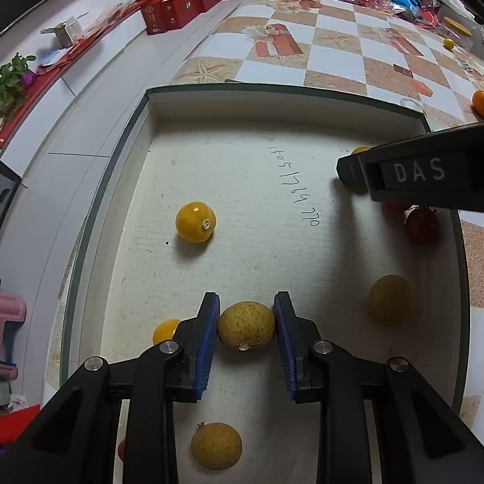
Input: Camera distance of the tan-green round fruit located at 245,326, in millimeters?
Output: Around 103 mm.
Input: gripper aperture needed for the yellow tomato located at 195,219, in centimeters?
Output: About 2.1 cm across.
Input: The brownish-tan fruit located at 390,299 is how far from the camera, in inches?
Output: About 4.2 in.
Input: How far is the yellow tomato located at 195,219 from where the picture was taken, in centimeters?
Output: I'd estimate 12.9 cm.
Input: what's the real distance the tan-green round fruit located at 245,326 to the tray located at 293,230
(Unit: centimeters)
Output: That's roughly 6.4 cm.
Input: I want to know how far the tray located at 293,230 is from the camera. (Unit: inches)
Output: That's 5.6 in.
